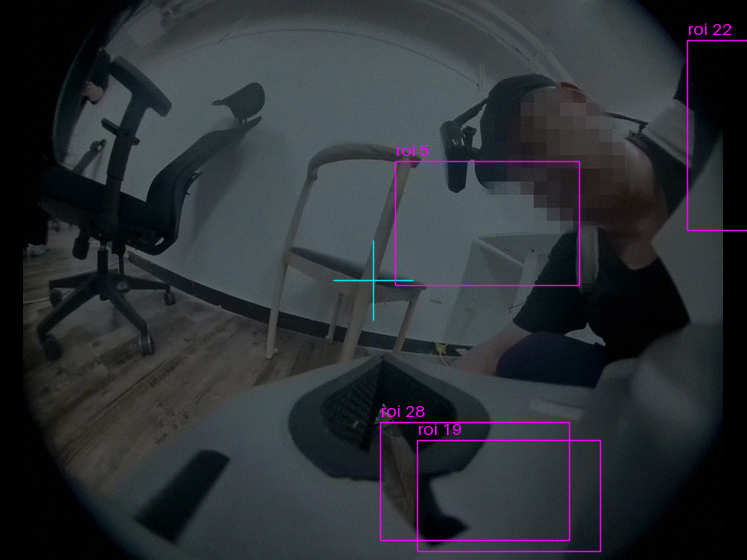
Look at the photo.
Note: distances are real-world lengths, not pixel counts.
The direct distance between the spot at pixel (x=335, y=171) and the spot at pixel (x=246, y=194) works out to 46.3 centimetres.
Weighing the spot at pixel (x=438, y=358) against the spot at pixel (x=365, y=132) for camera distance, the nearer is the spot at pixel (x=365, y=132).
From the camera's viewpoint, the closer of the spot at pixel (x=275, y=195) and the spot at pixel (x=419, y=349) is the spot at pixel (x=275, y=195).
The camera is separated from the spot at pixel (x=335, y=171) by 71.5 centimetres.
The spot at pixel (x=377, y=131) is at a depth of 71.8 centimetres.
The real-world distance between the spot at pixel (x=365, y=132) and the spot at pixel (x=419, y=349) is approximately 125.6 centimetres.
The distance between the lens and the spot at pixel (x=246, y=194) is 64.5 centimetres.
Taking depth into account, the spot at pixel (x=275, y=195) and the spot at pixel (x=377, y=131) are 63.3 centimetres apart.
